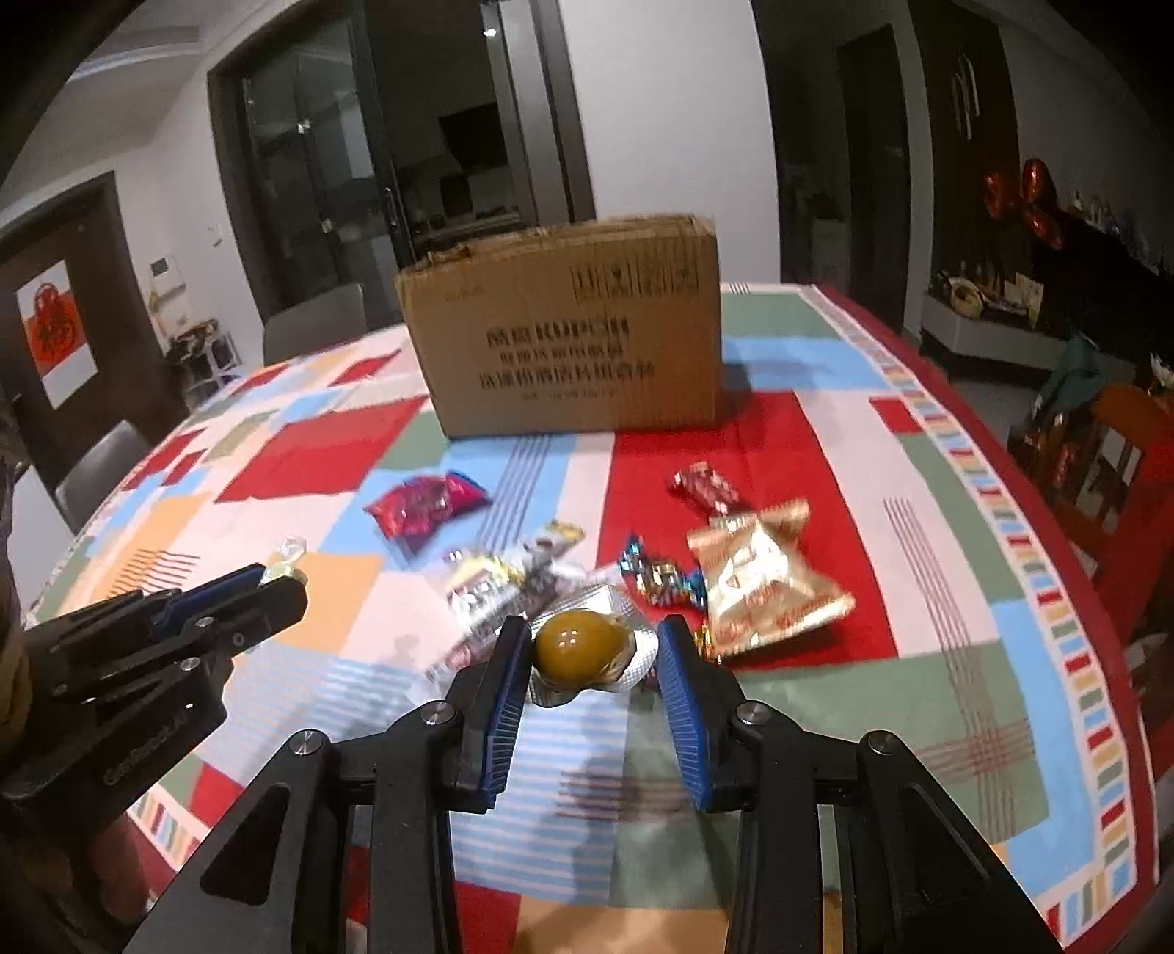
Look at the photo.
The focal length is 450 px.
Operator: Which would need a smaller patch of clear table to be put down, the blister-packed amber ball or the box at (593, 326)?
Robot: The blister-packed amber ball
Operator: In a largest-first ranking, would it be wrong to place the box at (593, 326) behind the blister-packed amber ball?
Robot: Yes
